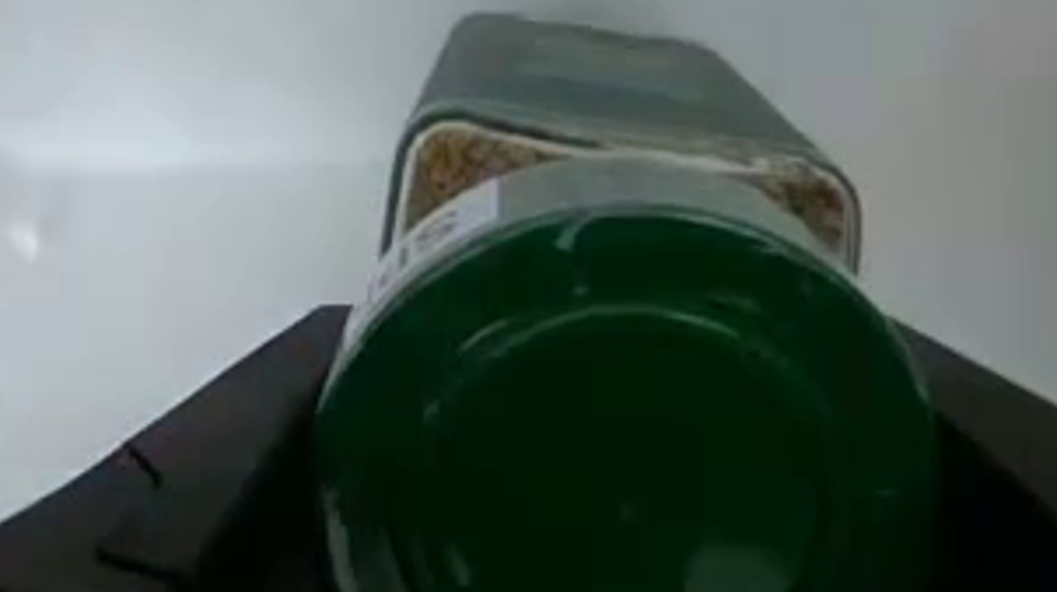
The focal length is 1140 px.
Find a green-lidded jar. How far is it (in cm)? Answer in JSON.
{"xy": [621, 443], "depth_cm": 7.4}
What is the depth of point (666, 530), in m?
0.076
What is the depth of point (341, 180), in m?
0.217
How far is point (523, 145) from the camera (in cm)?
10.0
